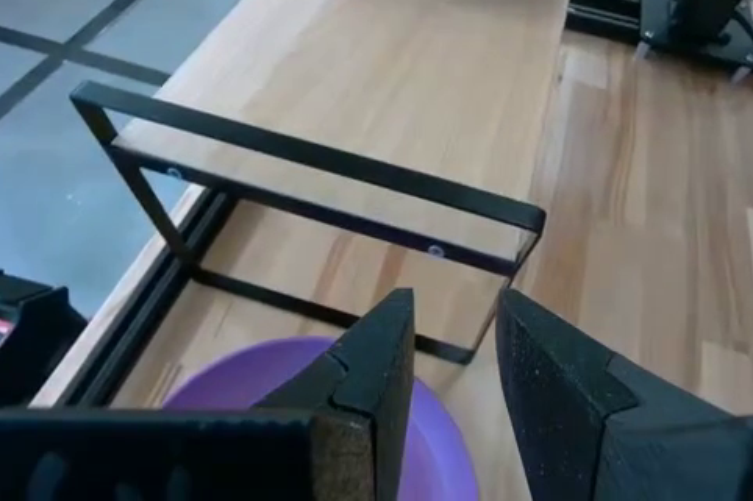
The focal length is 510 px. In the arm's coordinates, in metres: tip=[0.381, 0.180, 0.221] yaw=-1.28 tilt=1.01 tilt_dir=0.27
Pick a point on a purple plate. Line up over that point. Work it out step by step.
Purple plate: pixel (247, 375)
Spot straight below the gripper: below the picture
Gap right in the picture ≈ -0.105 m
Gap up in the picture ≈ 0.064 m
Picture right, in the arm's axes = (cos(yaw), sin(yaw)) = (cos(-1.28), sin(-1.28)) = (0.287, -0.958)
Picture up, in the arm's axes = (-sin(yaw), cos(yaw)) = (0.958, 0.287)
Move = gap right · picture right + gap up · picture up = -0.105 · (0.287, -0.958) + 0.064 · (0.958, 0.287) = (0.031, 0.119) m
New position = tip + move = (0.381, 0.180) + (0.031, 0.119) = (0.412, 0.299) m
Length of the move = √(0.031² + 0.119²) = 0.123 m
Already lined up (within 0.02 m)? 0.123 ≥ 0.02, so no
